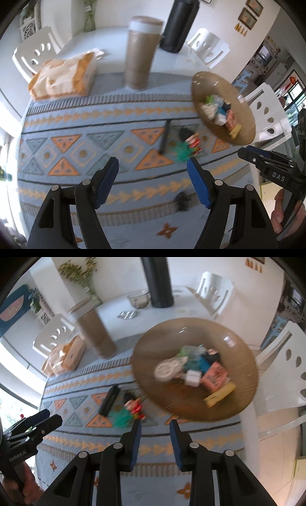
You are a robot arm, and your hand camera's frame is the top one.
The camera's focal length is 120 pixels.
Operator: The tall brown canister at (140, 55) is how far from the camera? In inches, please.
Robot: 8.6
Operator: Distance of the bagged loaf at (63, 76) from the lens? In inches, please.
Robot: 8.0
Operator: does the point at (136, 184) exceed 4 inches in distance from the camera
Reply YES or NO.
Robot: YES
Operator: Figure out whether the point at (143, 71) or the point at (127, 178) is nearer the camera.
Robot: point at (127, 178)
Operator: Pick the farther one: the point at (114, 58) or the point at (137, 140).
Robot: point at (114, 58)
